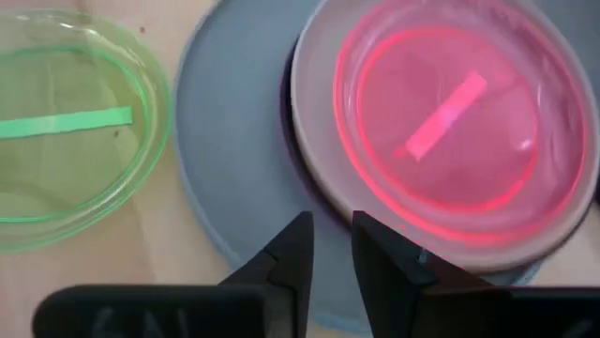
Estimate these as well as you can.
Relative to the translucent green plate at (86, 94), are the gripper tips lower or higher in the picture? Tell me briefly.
The gripper tips are lower in the picture.
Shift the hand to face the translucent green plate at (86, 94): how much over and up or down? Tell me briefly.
Move the gripper 15.0 cm to the left and 3.4 cm up.
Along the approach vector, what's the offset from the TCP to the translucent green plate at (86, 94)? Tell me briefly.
That'd be 10.5 cm.
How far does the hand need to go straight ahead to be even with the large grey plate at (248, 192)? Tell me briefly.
6.8 cm ahead.
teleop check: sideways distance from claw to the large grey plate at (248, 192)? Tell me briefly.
Roughly 4.2 cm to the left for the large grey plate at (248, 192).
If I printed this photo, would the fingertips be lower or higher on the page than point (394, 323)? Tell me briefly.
The fingertips are higher in the photo.
